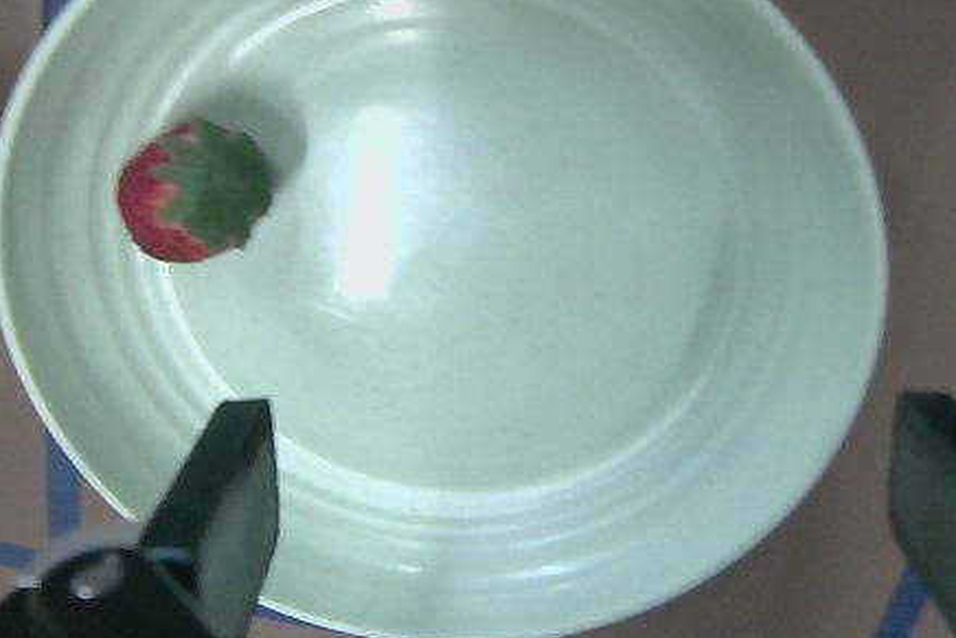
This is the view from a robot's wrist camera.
(1) From where this photo was taken, how far away is the plate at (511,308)?
Options: 14.6 cm | 24.9 cm
Solution: 24.9 cm
(2) Sideways adjustment for the plate?
Solution: left 1.2 cm
